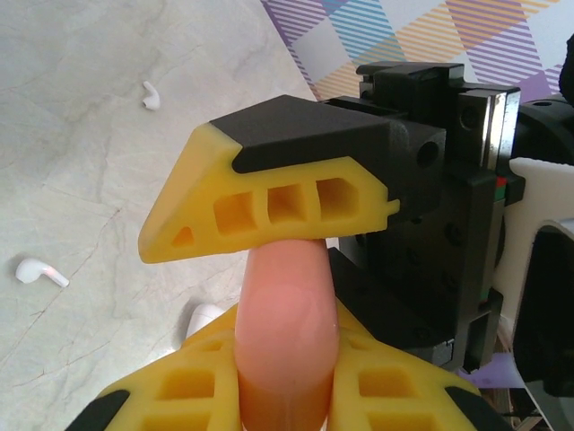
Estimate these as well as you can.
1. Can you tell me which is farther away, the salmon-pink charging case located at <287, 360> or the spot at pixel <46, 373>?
The spot at pixel <46, 373>
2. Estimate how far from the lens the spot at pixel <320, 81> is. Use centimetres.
70.9 cm
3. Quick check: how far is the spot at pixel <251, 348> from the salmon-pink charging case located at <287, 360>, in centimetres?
0.7 cm
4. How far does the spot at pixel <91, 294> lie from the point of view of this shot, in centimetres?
26.3 cm
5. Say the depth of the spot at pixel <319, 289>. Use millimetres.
73 mm
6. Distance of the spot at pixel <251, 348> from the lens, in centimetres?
6.6 cm
